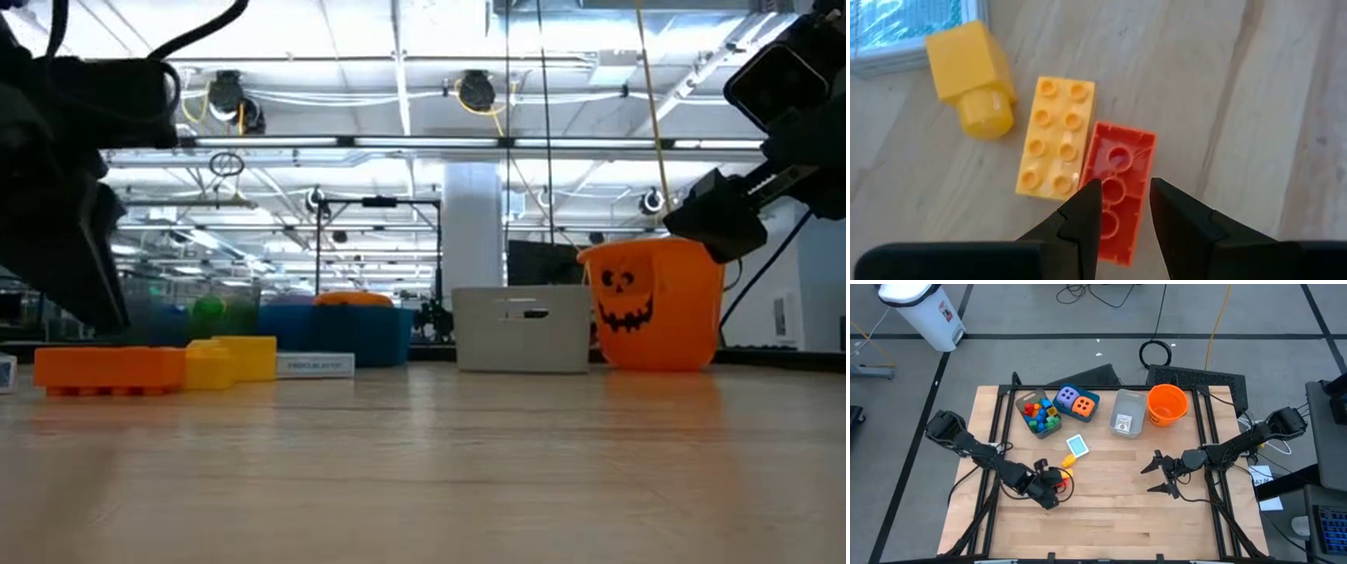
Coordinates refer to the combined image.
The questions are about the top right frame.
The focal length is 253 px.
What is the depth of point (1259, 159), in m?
0.144
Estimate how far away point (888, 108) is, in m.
0.159
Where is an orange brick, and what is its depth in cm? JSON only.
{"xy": [1056, 134], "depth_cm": 13.1}
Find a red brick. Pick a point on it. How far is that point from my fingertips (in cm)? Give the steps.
Where the fingertips would meet: pixel (1123, 187), depth ≈ 11.0 cm
Red brick: pixel (1117, 189), depth ≈ 11.1 cm
Ahead = object depth - fingertip depth = 11.1 - 11.0 = 0.1 cm
Right of the fingertips ≈ -0.3 cm
Down from the fingertips ≈ 0.1 cm
Total distance = √(ahead² + right² + down²) = √(0.1² + (-0.3)² + 0.1²) = 0.3 cm
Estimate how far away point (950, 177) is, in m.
0.149
